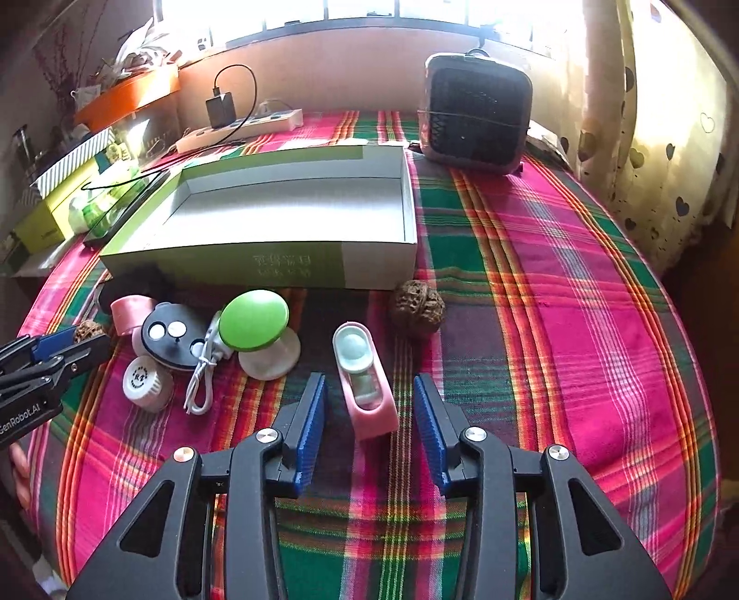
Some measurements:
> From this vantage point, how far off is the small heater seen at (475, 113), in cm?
roughly 22cm
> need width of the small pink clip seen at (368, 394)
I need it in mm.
roughly 17mm
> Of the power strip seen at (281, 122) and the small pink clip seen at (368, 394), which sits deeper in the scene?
the power strip
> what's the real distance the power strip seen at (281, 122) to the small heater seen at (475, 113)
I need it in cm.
roughly 32cm
